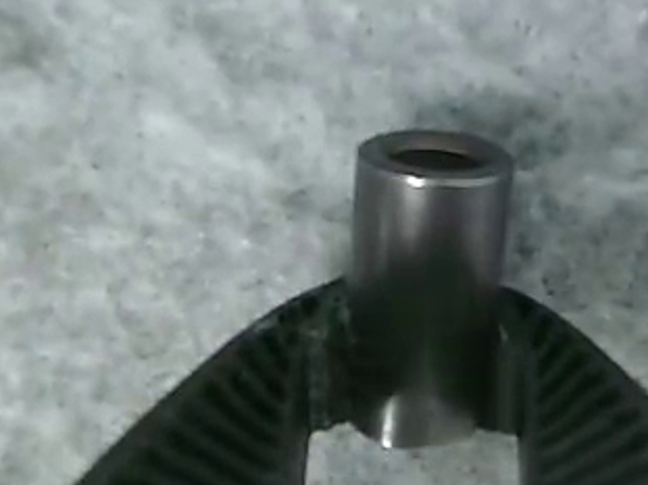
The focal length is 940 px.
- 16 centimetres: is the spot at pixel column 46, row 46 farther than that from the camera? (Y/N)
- N.
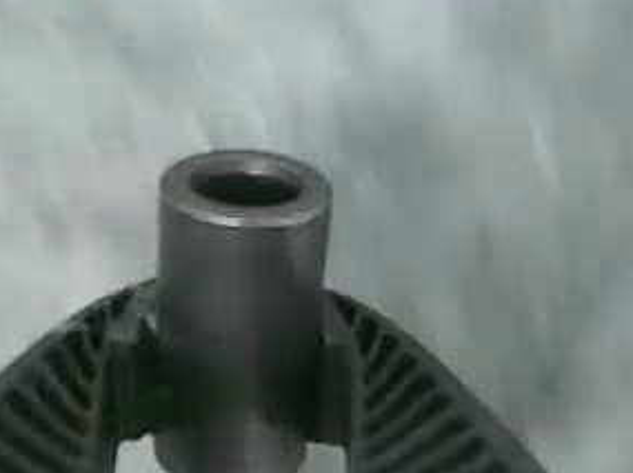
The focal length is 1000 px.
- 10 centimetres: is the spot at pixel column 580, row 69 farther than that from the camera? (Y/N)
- Y.
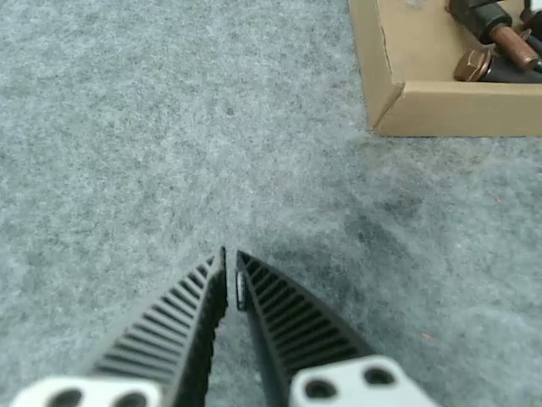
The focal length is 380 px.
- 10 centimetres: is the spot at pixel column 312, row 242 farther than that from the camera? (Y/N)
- Y.
